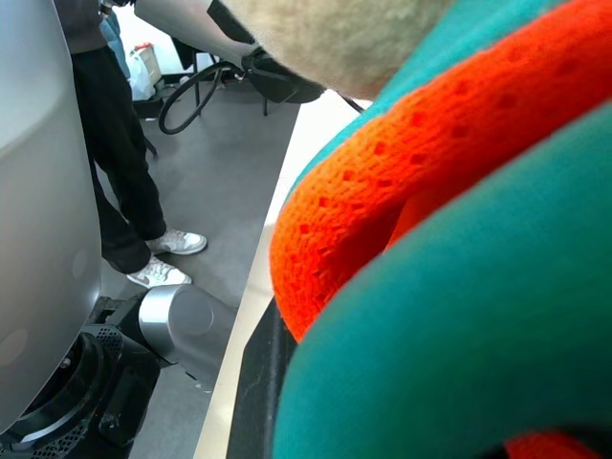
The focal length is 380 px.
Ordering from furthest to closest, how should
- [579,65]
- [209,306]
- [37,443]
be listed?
[209,306] → [37,443] → [579,65]

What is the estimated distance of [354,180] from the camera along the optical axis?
0.176 ft

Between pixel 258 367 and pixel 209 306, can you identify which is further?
pixel 209 306

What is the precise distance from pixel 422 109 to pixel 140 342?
0.383 m

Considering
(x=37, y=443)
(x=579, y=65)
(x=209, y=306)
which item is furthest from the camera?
(x=209, y=306)

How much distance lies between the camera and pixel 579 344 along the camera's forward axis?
5.1 centimetres

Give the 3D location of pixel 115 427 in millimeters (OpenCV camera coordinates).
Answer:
(-130, 140, 262)

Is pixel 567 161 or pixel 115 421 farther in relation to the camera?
pixel 115 421

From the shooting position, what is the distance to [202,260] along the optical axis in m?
1.279

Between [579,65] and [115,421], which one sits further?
[115,421]

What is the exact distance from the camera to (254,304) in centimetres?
36.9

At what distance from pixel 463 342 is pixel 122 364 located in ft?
1.005

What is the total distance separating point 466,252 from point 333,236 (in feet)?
0.060

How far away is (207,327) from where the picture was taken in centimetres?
41.4

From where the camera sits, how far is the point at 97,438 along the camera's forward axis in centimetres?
25.4

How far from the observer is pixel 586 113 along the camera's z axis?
0.159 feet

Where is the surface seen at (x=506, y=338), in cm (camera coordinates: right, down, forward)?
(2.8, 1.5, 5.2)

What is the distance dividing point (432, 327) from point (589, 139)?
31 mm

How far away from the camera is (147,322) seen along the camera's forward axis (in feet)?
1.244

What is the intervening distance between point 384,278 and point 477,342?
0.015 meters

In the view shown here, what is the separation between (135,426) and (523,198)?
31.9cm

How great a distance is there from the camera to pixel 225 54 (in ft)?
0.980

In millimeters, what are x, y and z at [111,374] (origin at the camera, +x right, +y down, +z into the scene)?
(-141, 108, 278)
